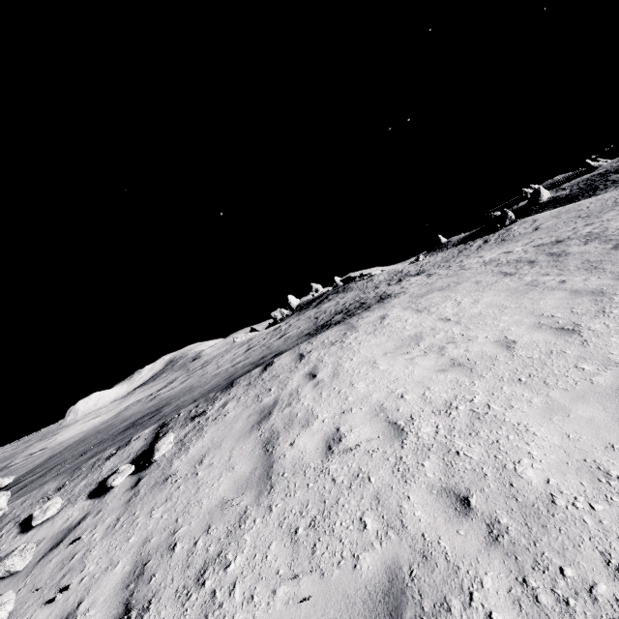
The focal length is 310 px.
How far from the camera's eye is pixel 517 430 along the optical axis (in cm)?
406

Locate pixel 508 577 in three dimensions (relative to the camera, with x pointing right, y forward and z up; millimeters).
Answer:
(1718, 2676, -2320)

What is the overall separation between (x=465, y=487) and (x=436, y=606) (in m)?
1.23

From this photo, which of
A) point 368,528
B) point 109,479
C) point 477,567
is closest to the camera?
point 477,567

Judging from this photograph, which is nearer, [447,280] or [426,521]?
[426,521]

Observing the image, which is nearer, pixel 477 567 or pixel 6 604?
pixel 477 567

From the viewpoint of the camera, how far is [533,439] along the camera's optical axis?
385 cm

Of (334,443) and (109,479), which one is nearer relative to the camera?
(334,443)

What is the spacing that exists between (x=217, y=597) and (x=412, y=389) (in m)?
4.07

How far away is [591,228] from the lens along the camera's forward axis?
15445 mm

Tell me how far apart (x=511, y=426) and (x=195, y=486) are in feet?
16.5

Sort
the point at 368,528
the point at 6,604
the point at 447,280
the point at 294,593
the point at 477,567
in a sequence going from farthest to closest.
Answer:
1. the point at 447,280
2. the point at 6,604
3. the point at 368,528
4. the point at 294,593
5. the point at 477,567

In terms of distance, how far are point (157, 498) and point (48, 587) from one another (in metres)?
1.64

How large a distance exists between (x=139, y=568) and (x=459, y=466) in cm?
446

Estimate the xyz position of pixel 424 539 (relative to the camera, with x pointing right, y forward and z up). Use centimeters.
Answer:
(119, 321, -238)

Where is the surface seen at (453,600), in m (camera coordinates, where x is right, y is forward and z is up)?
(1.24, 2.67, -2.51)

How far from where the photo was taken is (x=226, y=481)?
16.8 ft

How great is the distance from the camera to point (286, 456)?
5133mm

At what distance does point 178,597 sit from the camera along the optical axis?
142 inches

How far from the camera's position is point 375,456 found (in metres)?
4.43

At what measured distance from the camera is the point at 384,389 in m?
5.92

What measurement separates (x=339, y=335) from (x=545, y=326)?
5064 millimetres

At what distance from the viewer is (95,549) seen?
15.9 ft
